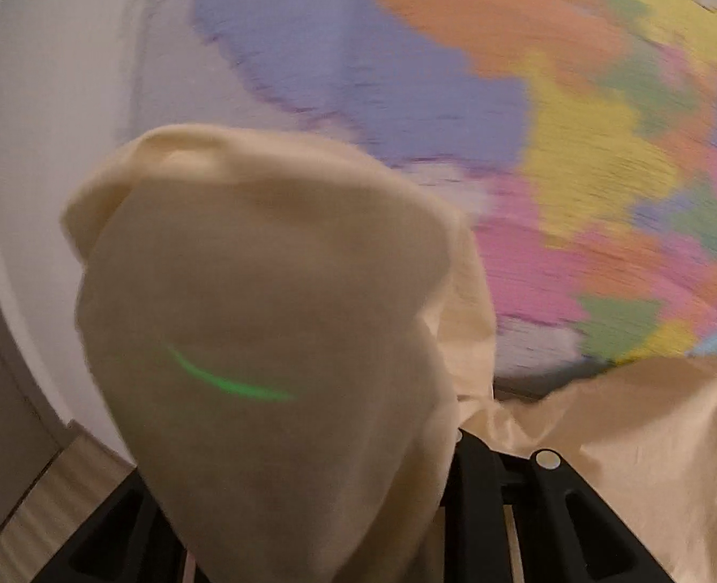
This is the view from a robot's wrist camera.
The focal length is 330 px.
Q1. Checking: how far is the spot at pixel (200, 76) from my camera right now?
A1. approx. 21.3 cm

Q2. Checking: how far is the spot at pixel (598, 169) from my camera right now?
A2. approx. 17.2 cm

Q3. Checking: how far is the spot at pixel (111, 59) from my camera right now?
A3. approx. 21.5 cm

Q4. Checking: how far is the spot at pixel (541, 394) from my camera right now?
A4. approx. 27.2 cm

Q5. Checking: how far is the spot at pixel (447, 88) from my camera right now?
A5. approx. 18.0 cm

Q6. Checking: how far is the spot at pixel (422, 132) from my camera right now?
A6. approx. 19.8 cm

